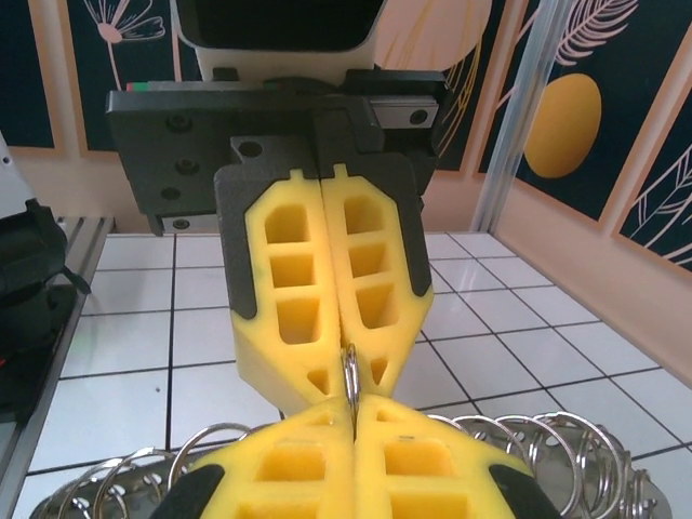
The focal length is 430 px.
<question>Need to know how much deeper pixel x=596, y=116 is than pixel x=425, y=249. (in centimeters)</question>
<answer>57.5 cm</answer>
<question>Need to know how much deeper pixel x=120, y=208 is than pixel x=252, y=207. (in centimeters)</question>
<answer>59.2 cm</answer>
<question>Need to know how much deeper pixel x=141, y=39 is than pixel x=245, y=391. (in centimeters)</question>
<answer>16.9 cm</answer>
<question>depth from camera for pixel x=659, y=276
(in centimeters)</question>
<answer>59.9 cm</answer>
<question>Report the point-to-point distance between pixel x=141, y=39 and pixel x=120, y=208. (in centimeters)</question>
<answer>26.0 cm</answer>
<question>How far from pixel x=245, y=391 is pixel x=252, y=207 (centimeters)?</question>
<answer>35.4 cm</answer>
